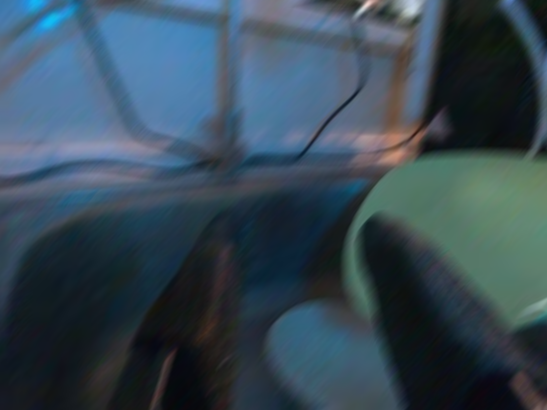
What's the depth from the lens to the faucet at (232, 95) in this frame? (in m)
0.464 meters
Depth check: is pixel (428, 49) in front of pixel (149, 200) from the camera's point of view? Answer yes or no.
no
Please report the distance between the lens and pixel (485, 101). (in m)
0.458 meters
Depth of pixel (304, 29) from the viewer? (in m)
0.505 meters
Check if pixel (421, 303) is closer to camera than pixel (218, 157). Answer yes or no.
yes
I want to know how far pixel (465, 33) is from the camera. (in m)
0.472 meters
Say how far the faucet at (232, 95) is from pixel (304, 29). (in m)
0.156 meters
